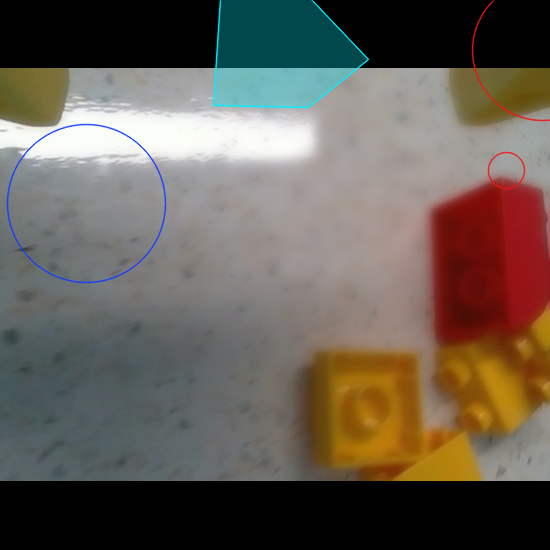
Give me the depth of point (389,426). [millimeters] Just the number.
148
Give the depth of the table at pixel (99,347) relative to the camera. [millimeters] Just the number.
128
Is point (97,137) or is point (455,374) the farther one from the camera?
point (455,374)
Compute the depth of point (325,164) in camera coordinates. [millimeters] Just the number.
170
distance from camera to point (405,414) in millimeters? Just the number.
150
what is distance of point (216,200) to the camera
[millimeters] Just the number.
150
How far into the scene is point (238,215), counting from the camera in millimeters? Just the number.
153
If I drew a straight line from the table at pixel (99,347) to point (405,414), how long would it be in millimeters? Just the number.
89
